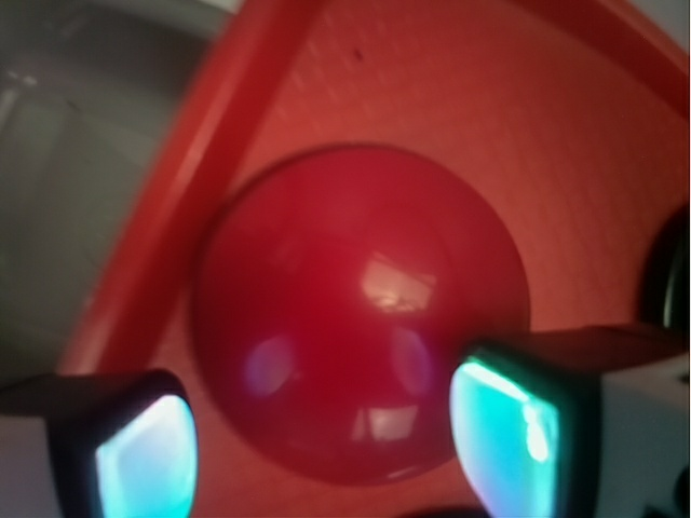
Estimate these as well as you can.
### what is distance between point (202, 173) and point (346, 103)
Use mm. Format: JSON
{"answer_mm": 48}

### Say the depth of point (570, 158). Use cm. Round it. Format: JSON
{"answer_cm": 11}

